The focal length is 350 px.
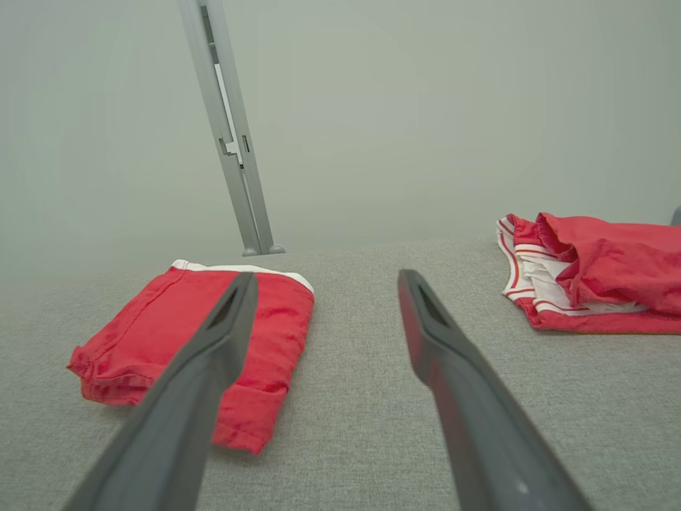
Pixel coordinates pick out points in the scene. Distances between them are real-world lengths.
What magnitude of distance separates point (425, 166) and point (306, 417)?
0.63 meters

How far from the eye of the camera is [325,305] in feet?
1.19

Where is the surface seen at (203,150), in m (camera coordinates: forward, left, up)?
(0.743, 0.297, 0.229)

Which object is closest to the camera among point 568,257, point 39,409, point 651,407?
point 651,407

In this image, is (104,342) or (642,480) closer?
(642,480)

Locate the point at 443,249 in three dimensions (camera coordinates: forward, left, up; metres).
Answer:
(0.465, -0.133, 0.007)

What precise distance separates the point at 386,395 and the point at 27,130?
945mm

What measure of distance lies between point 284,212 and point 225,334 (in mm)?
741

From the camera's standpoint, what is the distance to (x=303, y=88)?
27.16 inches

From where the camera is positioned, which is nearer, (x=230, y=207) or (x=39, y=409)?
(x=39, y=409)

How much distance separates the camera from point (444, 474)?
208 millimetres

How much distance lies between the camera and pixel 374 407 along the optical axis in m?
0.25

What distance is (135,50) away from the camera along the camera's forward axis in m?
0.65

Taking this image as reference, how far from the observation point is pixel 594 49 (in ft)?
2.18

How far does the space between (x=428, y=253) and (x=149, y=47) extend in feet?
2.18

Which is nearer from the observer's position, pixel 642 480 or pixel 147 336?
pixel 642 480

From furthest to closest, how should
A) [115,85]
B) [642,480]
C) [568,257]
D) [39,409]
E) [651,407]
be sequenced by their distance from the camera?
[115,85]
[568,257]
[39,409]
[651,407]
[642,480]

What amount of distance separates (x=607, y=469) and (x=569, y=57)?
28.88 inches

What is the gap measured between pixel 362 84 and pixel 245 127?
253mm

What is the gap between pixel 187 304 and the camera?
30.5 centimetres

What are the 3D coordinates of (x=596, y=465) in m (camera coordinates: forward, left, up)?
(0.205, -0.146, -0.120)

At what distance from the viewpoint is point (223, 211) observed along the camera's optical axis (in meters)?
0.81

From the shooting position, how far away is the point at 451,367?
0.08 m
